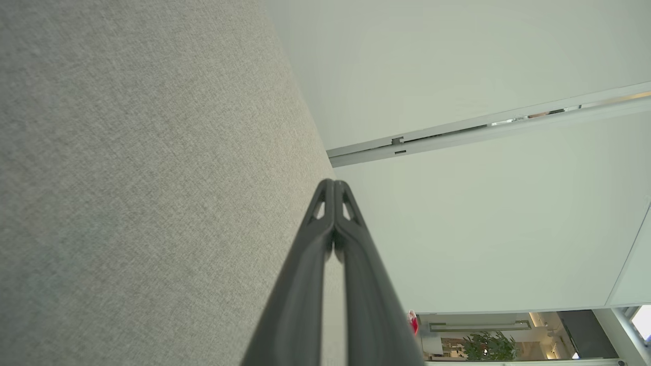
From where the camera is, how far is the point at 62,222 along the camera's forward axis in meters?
0.098

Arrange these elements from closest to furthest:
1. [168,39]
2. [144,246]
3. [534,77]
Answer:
[144,246], [168,39], [534,77]

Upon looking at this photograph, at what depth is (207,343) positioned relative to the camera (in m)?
0.151

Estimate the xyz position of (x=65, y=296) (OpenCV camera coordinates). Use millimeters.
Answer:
(-109, 51, 96)

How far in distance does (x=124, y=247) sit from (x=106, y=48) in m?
0.101

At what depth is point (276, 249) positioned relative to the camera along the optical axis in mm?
220

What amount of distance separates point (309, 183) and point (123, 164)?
0.652ft

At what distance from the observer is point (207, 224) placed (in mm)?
160

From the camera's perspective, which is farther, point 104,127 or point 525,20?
point 525,20

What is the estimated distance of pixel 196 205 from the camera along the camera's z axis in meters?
0.155

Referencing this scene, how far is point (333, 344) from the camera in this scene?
0.987 ft

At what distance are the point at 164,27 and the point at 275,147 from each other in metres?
0.124

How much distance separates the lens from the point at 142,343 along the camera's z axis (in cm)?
12.0

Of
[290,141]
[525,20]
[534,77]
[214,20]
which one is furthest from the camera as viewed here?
[534,77]

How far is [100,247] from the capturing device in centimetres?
10.9

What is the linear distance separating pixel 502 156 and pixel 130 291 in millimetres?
822

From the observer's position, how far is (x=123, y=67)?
0.125 metres

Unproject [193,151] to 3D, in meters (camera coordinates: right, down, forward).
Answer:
(-0.085, -0.015, 0.158)

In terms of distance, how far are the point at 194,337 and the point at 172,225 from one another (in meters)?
0.070

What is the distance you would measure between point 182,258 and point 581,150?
2.952 ft

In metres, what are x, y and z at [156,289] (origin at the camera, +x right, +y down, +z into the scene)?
(-0.091, 0.062, 0.129)

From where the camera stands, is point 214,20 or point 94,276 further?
point 214,20

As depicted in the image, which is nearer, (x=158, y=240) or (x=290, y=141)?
(x=158, y=240)
